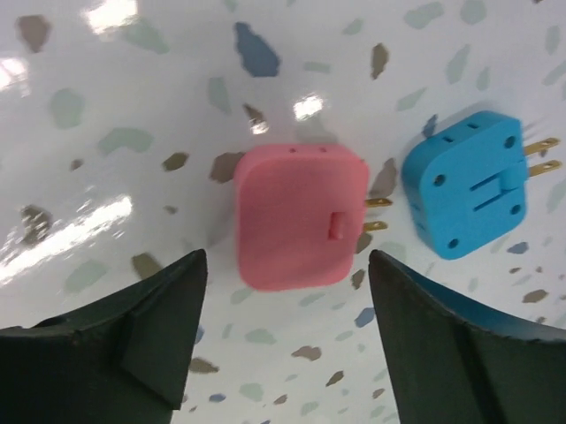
**Question:** Going straight to the blue plug near column 469, row 189 from the pink plug near column 300, row 216, does the wrist move toward the image's left or right side?
**Answer:** Right.

**Question:** To stop the blue plug near column 469, row 189 from being pushed sideways into the pink plug near column 300, row 216, which side of the blue plug near column 469, row 189 should a stopper go on, right or left, as the camera sees it?
**Answer:** Left.

